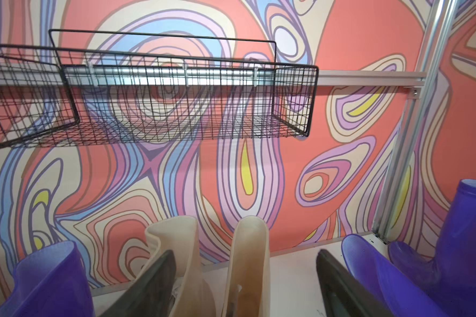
> how far left or right do the fingers have to go to be in line with the glossy beige rubber boot at (170, 234)
Left by 9 cm
> how far in front of the tool tip is the glossy beige rubber boot at (170, 234), along the approach
9 cm
